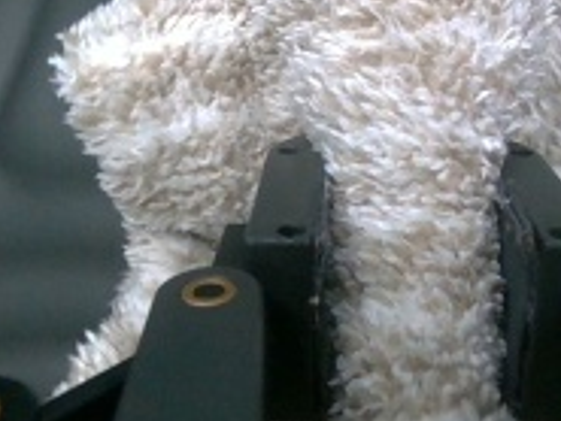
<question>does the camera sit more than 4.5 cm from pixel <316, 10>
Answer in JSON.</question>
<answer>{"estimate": true}</answer>
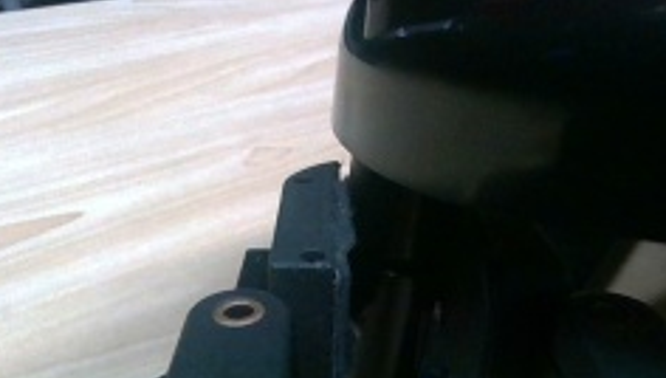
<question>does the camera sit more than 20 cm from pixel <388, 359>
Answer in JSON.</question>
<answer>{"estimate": false}</answer>
